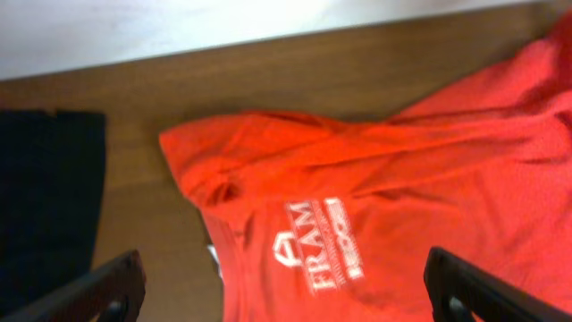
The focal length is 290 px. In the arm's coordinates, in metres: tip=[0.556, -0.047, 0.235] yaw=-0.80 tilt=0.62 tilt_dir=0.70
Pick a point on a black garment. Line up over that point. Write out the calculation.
Black garment: pixel (52, 146)
Where the gripper would land: (274, 224)
Gap right in the image ~ -0.250 m
Gap up in the image ~ 0.084 m
Image right, in the arm's axes = (cos(yaw), sin(yaw)) = (cos(-0.80), sin(-0.80)) = (0.697, -0.717)
Image up, in the arm's axes = (-sin(yaw), cos(yaw)) = (0.717, 0.697)
Move = gap right * image right + gap up * image up = -0.250 * (0.697, -0.717) + 0.084 * (0.717, 0.697) = (-0.114, 0.238) m
Goal = tip + move = (0.556, -0.047) + (-0.114, 0.238) = (0.442, 0.191) m
Distance to move = sqrt((-0.114)**2 + 0.238**2) = 0.264 m
Lined up before the move (within 0.02 m)? 0.264 >= 0.02, so no
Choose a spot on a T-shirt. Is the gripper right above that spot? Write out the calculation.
T-shirt: pixel (331, 197)
Where the gripper would land: (274, 224)
Gap right in the image ~ 0.063 m
Gap up in the image ~ 0.032 m
Image right, in the arm's axes = (cos(yaw), sin(yaw)) = (cos(-0.80), sin(-0.80)) = (0.697, -0.717)
Image up, in the arm's axes = (-sin(yaw), cos(yaw)) = (0.717, 0.697)
Move = gap right * image right + gap up * image up = 0.063 * (0.697, -0.717) + 0.032 * (0.717, 0.697) = (0.067, -0.023) m
Goal = tip + move = (0.556, -0.047) + (0.067, -0.023) = (0.623, -0.070) m
Distance to move = sqrt(0.067**2 + (-0.023)**2) = 0.071 m
Lined up (within 0.02 m)? 0.071 >= 0.02, so no
